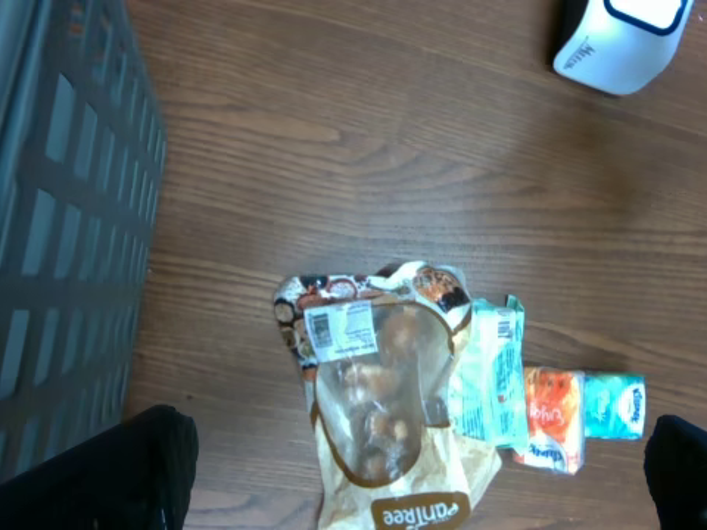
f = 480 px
How far does the hand need to go straight ahead to be even with the white barcode label at (342, 333)? Tell me briefly.
Answer:
That'd be 21.1 cm.
Forward gap along the approach axis between gripper tips and the teal packet at (616, 398)? Tell me briefly.
Answer:
24.1 cm in the pointing direction.
sideways offset the white barcode label at (342, 333) vs gripper
Tell me briefly.
Answer:
It comes to 5.2 cm to the left.
Does the teal packet at (616, 398) appear on the left or right relative to the tool tip? Tell me briefly.
Answer:
Right.
